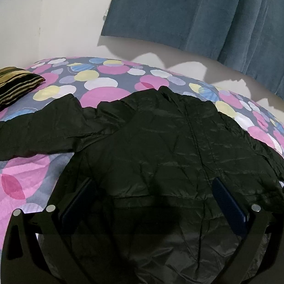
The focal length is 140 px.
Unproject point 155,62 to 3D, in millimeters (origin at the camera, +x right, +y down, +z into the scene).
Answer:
(68, -460, 725)

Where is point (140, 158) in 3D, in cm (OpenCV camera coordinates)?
(-0.3, 2.7, 23.8)

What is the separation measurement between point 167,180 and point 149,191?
37mm

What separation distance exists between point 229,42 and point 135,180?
78.8 cm

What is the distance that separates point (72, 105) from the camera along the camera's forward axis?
0.27 meters

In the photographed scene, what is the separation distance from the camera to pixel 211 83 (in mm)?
761

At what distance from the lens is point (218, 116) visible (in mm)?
400

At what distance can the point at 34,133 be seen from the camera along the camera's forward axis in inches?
8.90

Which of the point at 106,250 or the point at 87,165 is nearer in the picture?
the point at 106,250

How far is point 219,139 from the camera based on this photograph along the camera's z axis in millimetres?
339

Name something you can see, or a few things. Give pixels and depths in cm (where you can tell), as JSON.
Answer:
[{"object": "blue curtain", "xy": [234, 24]}, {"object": "black jacket", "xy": [177, 150], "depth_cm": 27.3}]

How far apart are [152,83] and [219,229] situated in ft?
1.65

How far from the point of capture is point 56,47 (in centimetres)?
65.6

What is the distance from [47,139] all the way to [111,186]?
0.15 m

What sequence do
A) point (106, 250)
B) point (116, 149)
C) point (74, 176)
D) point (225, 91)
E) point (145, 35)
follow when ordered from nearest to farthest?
point (106, 250), point (74, 176), point (116, 149), point (145, 35), point (225, 91)

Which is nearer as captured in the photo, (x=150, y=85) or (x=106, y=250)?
(x=106, y=250)

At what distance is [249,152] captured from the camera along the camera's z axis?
0.32 metres

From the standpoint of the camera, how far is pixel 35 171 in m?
0.20
